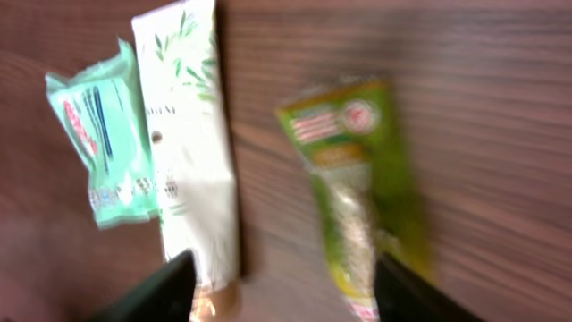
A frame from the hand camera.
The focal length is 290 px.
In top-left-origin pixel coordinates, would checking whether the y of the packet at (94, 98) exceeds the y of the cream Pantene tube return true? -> yes
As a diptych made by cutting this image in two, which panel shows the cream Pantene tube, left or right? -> left
